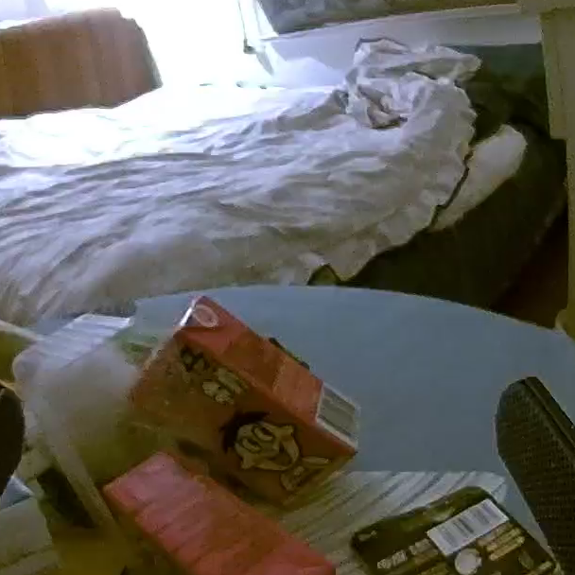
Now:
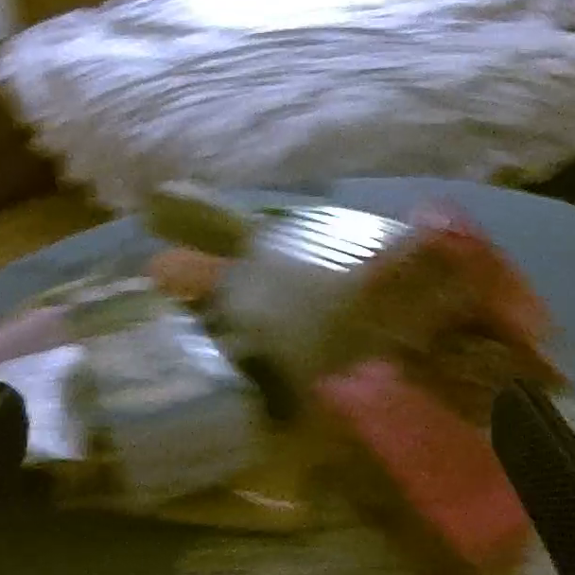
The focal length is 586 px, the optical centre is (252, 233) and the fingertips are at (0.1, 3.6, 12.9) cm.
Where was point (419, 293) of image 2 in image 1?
[189, 395]
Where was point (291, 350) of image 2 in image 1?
[80, 457]
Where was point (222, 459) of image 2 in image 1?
[26, 566]
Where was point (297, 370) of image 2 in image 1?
[88, 476]
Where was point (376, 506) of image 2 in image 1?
out of view
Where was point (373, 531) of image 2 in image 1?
out of view
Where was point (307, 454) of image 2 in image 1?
[118, 557]
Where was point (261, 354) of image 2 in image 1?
[55, 465]
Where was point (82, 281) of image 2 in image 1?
out of view
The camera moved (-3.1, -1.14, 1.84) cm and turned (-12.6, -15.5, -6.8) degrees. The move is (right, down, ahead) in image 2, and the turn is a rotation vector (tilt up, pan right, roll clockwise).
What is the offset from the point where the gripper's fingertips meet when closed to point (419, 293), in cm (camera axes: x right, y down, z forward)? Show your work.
Match in image 1: (189, 395)
Lens distortion: too large to triangulate
Depth: about 20.9 cm
Right of the camera: about 6.2 cm
Down from the camera: about 2.2 cm
Offset = (right, down, depth) - fingertips = (6.2, 2.2, 20.9) - (0.1, 3.6, 12.9) = (6.1, -1.4, 8.0) cm
Between the fingers? no
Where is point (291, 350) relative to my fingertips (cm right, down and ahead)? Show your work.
Match in image 1: (80, 457)
Lens distortion: too large to triangulate
Depth: about 23.2 cm
Right of the camera = (x - centre x) * depth / focal length = (291 - 252) * 23.2 / 586 = 1.5 cm
Down from the camera = (y - centre y) * depth / focal length = (350 - 233) * 23.2 / 586 = 4.6 cm
Offset = (right, down, depth) - fingertips = (1.5, 4.6, 23.2) - (0.1, 3.6, 12.9) = (1.4, 1.0, 10.3) cm
Between the fingers? no
